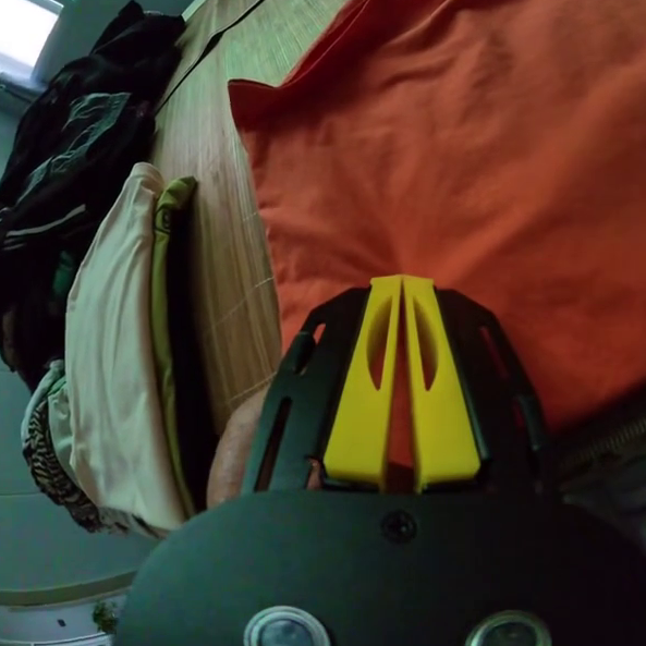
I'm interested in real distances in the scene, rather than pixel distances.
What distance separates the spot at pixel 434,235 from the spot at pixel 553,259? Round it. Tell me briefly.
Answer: Around 3 in, point to point.
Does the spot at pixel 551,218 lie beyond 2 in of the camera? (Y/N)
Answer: Y
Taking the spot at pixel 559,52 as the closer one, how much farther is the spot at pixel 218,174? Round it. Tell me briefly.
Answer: About 11 in further away.
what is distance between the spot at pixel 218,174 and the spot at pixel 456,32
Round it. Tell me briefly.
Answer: About 14 in apart.
